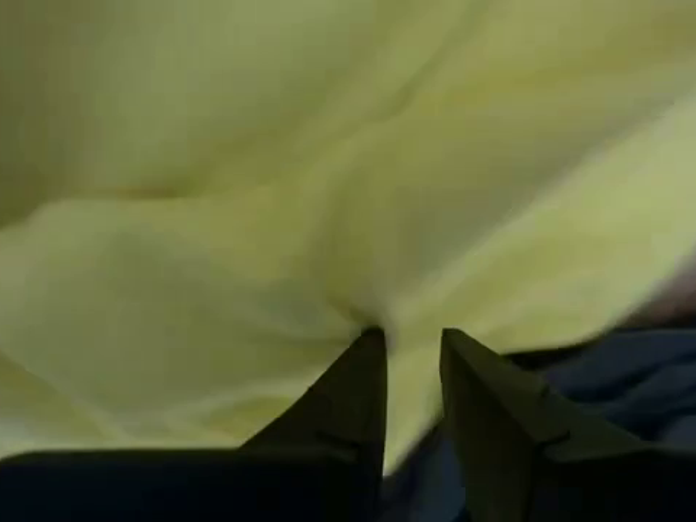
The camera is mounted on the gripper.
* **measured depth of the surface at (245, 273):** 11.3cm
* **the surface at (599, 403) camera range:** 19.0cm
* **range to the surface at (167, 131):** 10.4cm
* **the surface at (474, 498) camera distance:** 7.5cm
